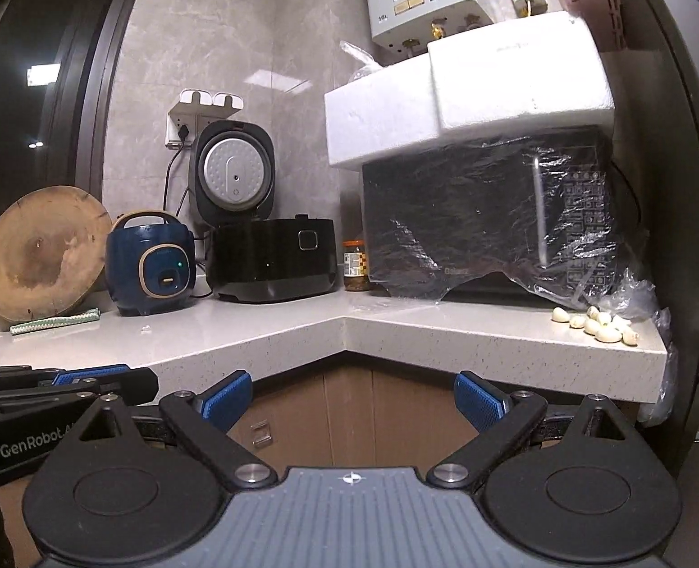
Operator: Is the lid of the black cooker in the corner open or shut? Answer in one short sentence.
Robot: The black cooker's lid is open.
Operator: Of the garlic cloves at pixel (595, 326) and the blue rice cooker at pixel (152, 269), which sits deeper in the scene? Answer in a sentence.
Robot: The blue rice cooker is more distant.
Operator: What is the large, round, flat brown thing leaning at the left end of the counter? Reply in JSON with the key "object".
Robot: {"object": "wooden chopping board"}
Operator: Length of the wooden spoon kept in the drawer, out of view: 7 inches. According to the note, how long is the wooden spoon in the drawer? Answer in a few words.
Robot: 7 inches
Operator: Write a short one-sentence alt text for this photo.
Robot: A robot gripper faces a pale kitchen counter holding small appliances and other kitchen items.
